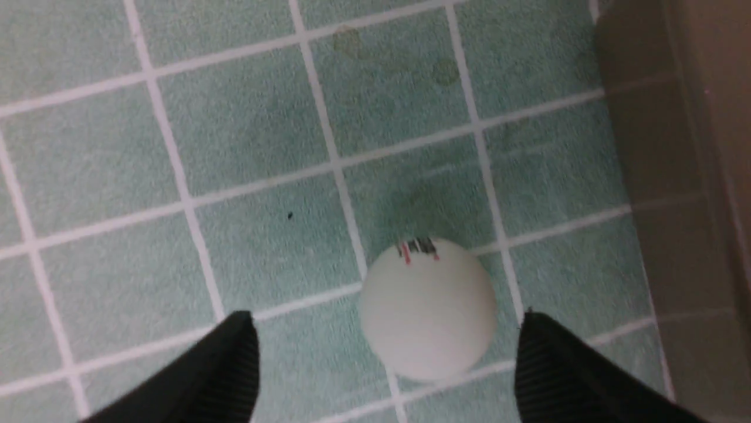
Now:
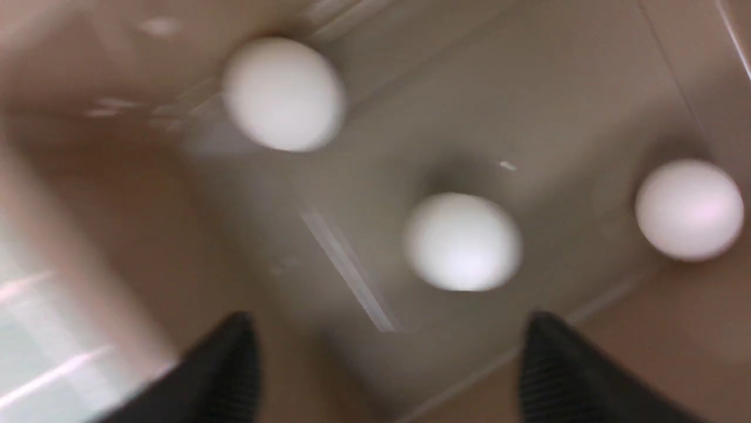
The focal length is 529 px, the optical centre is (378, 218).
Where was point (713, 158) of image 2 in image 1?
out of view
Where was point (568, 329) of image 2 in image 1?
on the gripper
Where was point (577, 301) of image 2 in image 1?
out of view
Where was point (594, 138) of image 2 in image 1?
out of view
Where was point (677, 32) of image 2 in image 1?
out of view
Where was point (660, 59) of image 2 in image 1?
out of view
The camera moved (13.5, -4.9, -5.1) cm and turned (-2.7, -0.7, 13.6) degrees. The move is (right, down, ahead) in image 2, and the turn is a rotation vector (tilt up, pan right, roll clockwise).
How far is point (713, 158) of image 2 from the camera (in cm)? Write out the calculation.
Same point in image 1: out of view, so can't triangulate
Depth ≈ 24.5 cm
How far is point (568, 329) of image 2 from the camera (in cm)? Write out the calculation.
Same point in image 1: it moves with the camera, so can't triangulate
Depth ≈ 10.5 cm
